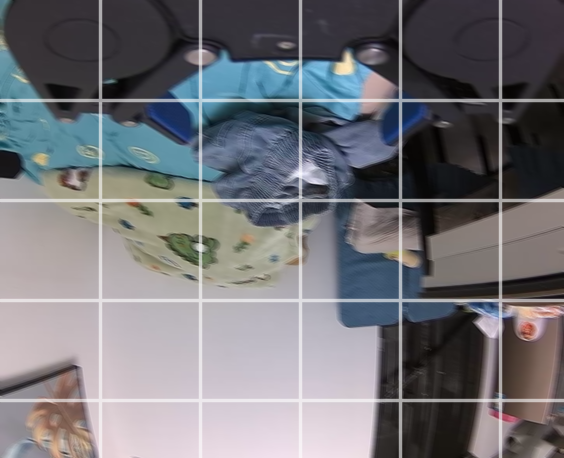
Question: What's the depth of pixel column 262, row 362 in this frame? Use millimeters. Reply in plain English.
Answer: Around 1351 mm.

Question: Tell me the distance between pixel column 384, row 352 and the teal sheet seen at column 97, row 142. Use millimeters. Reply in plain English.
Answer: Estimated: 1660 mm.

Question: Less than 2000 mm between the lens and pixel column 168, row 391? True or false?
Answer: true

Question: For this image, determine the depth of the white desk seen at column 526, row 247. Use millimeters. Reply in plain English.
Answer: Maybe 422 mm.

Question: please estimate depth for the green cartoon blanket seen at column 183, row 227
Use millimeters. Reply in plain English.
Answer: It's 855 mm away.

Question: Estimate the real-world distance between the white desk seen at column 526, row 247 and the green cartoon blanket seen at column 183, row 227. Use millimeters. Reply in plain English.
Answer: Around 899 mm, point to point.

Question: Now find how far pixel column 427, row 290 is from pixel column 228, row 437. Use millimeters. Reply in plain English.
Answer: Somewhere around 1280 mm.

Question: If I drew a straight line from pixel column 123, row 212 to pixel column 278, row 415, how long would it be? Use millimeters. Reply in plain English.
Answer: The distance is about 1234 mm.

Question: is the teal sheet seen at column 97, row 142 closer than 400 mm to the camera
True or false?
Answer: false

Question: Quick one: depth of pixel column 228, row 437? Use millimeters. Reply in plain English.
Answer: Around 1248 mm.

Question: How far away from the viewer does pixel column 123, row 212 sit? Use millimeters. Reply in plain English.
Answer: 818 mm.

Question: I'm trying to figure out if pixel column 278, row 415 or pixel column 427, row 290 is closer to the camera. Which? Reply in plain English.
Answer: Pixel column 427, row 290, I think.

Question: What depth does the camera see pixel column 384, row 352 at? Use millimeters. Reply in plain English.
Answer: 1491 mm or so.

